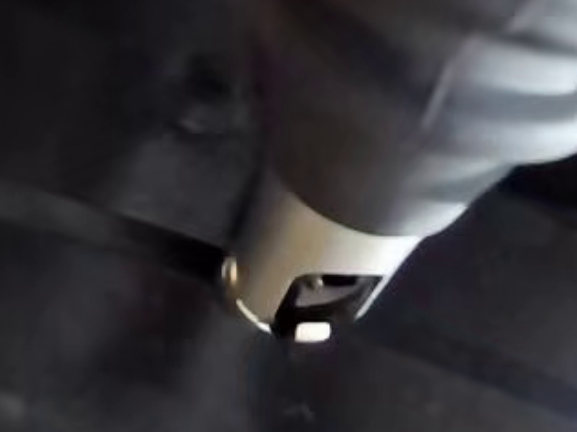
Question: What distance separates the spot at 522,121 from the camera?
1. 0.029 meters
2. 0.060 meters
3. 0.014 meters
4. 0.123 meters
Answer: 2. 0.060 meters

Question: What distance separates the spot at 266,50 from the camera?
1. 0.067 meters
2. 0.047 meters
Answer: 1. 0.067 meters

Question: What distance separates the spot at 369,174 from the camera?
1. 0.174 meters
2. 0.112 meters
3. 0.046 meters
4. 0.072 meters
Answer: 4. 0.072 meters

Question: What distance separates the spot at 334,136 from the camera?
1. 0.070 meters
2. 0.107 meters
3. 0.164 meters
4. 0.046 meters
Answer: 1. 0.070 meters

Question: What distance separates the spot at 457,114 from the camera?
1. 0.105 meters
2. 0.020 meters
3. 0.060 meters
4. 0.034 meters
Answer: 3. 0.060 meters

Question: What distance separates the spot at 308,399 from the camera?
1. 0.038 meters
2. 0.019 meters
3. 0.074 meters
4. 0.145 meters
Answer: 4. 0.145 meters

